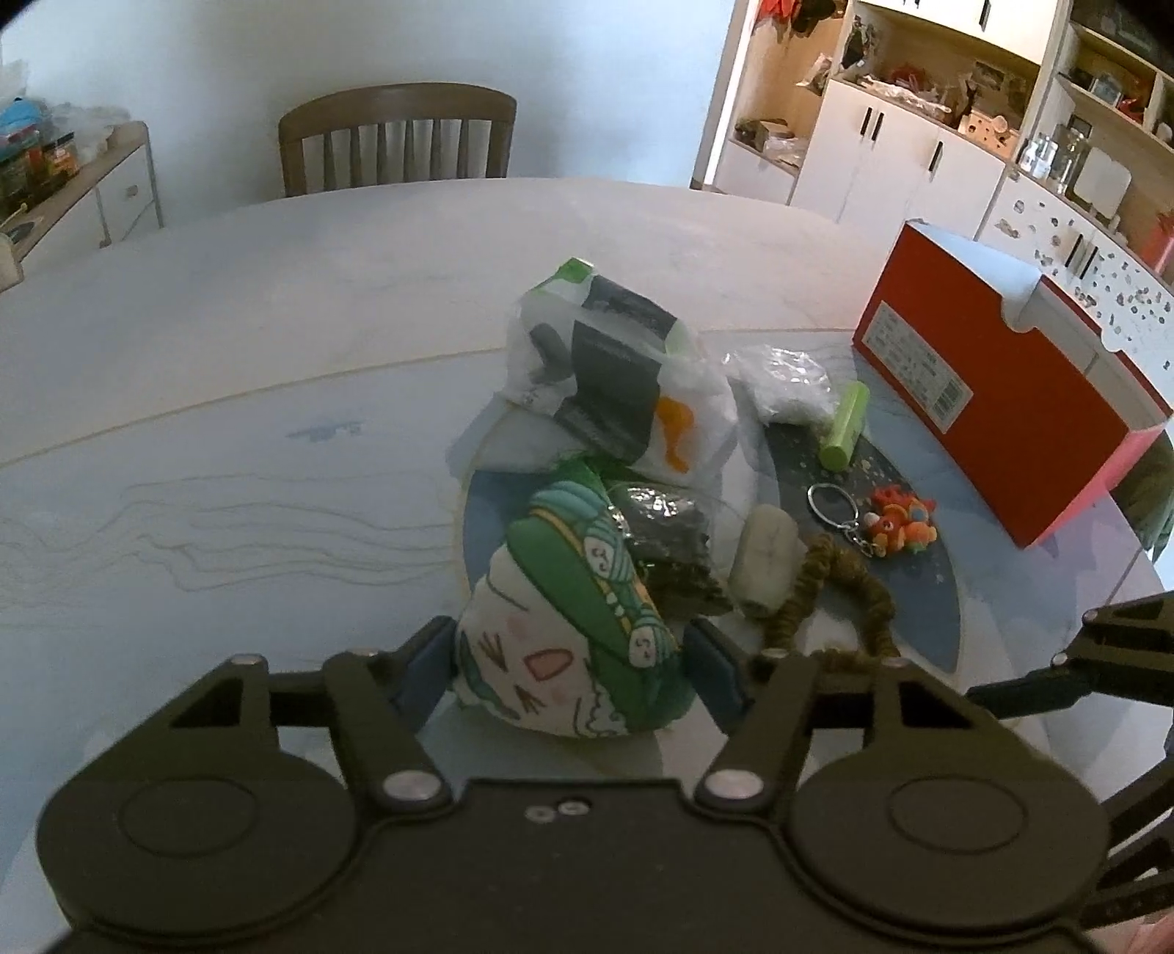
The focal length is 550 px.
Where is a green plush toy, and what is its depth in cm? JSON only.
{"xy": [564, 643], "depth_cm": 11.9}
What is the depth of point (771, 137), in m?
1.996
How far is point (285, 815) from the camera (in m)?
0.049
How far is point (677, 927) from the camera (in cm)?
3.9
